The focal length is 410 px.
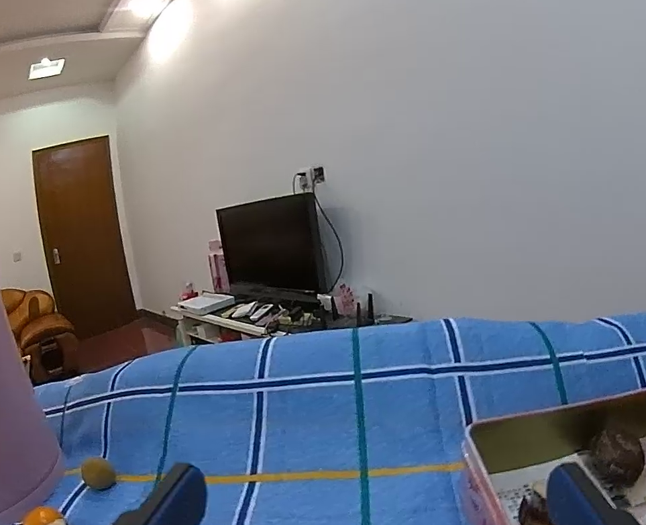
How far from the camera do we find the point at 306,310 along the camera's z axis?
173.5cm

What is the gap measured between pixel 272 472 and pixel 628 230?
3.861 ft

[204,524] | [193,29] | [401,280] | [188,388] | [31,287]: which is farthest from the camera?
[31,287]

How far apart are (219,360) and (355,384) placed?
12.3 centimetres

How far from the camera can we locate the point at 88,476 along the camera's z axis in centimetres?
25.2

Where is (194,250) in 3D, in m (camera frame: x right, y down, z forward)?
(-0.949, -0.118, 2.939)

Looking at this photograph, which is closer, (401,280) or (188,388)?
(188,388)

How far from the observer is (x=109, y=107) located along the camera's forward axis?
3944mm

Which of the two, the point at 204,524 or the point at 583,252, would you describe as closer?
the point at 204,524

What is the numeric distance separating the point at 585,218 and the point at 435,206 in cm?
54.9

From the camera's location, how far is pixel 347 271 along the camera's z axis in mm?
1827

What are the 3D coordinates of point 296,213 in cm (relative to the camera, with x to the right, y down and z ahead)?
(-11.9, -21.8, 179.9)

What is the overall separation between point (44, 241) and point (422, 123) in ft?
12.645

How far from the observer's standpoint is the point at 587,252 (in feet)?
3.482

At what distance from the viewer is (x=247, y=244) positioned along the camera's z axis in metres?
2.106

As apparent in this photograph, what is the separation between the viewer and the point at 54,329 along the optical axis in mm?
2675

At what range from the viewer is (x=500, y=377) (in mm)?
278

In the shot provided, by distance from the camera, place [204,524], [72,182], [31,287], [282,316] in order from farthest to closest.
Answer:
1. [72,182]
2. [31,287]
3. [282,316]
4. [204,524]

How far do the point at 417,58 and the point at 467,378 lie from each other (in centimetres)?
141.7

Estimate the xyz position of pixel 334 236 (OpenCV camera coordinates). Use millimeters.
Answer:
(49, -116, 1845)

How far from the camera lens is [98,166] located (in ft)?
12.849

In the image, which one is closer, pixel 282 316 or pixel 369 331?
pixel 369 331
